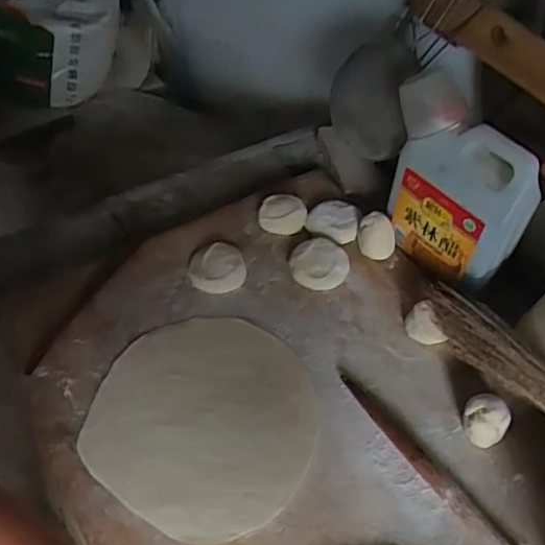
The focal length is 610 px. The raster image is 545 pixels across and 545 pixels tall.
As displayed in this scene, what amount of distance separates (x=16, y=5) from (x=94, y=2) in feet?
0.669

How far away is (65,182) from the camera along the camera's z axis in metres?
1.352

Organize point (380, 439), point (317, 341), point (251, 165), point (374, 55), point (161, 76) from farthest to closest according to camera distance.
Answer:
point (161, 76)
point (251, 165)
point (374, 55)
point (317, 341)
point (380, 439)

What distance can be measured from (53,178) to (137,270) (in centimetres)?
69.3

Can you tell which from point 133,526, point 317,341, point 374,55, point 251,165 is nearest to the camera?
point 133,526

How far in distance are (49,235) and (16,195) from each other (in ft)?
1.990

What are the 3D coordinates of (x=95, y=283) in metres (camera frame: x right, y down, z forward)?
(-0.214, 0.013, 0.742)

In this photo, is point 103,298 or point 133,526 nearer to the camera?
point 133,526

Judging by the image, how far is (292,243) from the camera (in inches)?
31.17

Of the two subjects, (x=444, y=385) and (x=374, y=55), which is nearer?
(x=444, y=385)

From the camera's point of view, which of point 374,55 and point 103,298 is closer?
point 103,298

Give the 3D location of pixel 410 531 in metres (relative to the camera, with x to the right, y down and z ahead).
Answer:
(0.131, 0.246, 0.571)

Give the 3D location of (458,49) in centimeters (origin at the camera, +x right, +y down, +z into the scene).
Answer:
(21.4, -25.6, 70.0)

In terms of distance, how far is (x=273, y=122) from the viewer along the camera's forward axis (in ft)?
4.119

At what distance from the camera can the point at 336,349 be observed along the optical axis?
2.256ft

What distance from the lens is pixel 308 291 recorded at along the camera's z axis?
2.411 feet

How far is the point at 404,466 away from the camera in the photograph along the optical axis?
0.607 m

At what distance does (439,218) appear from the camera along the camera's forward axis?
0.694 metres

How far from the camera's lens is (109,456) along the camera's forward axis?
1.984ft

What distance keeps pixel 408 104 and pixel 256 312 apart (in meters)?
0.290

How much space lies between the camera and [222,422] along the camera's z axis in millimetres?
631

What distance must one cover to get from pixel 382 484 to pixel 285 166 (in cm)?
51.6

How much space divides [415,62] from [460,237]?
0.222 m
